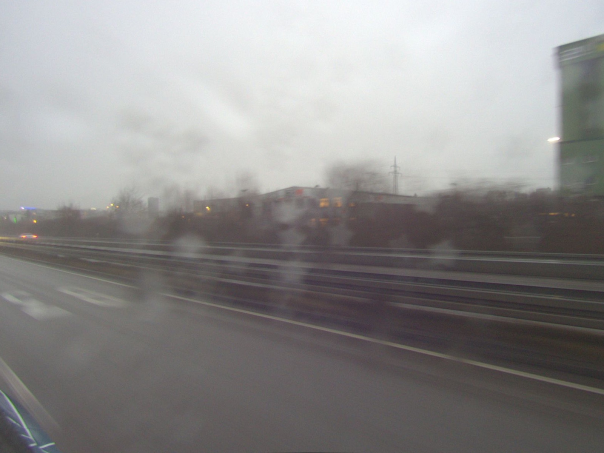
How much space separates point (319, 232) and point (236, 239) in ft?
31.6

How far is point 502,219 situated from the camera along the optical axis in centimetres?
2040

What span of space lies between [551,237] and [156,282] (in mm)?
18781

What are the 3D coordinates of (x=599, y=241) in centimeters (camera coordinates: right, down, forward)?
(1280, 64, 1579)

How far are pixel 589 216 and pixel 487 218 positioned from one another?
13.6 ft

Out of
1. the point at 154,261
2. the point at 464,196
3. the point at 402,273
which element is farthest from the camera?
the point at 464,196

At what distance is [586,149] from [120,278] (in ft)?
194

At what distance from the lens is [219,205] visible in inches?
1491

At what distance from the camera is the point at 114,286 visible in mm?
11399

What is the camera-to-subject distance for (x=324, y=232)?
25.9 metres

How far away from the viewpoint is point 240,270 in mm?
8776

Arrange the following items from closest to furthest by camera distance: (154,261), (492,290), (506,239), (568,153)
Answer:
(492,290)
(154,261)
(506,239)
(568,153)

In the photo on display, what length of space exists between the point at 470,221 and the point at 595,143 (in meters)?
44.2

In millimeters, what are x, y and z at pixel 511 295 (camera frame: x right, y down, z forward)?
(2981, 956, 5269)

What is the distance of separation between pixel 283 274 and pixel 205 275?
119 inches

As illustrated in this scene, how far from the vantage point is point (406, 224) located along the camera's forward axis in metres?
21.6

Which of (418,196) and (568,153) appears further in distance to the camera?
(568,153)

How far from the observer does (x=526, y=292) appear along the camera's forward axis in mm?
5373

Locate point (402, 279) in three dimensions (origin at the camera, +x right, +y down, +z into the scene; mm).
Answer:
(1816, 927, 6768)

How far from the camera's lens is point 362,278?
747cm

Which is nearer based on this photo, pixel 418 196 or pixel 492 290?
pixel 492 290

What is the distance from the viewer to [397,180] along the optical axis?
79.9 ft

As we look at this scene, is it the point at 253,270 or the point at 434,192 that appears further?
the point at 434,192
